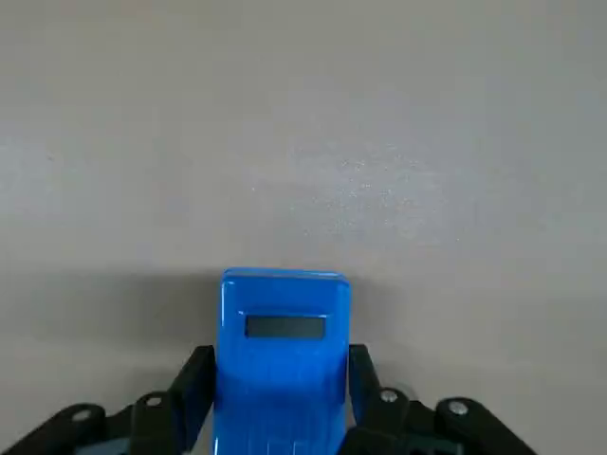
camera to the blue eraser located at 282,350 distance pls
13.9 cm.
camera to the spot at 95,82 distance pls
17.6 cm.
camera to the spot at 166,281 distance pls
17.2 cm.
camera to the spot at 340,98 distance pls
17.7 cm.
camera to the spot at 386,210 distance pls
17.5 cm.
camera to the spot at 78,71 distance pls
17.6 cm.
